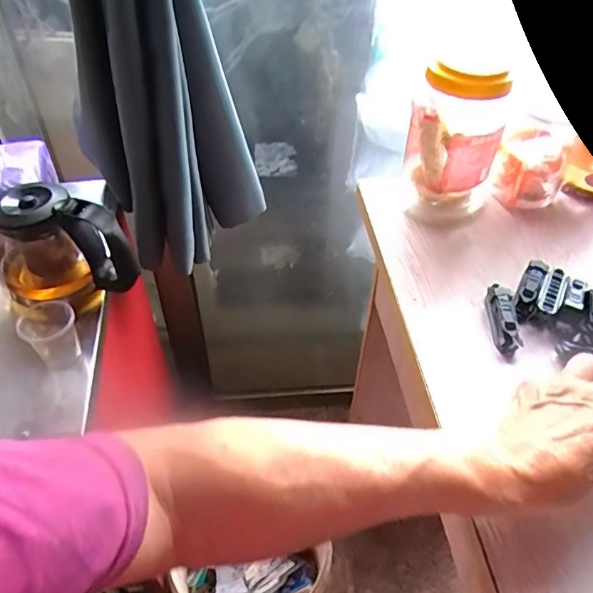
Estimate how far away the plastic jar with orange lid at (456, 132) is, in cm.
55.6
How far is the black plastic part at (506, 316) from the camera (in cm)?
47.9
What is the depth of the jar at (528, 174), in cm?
60.0
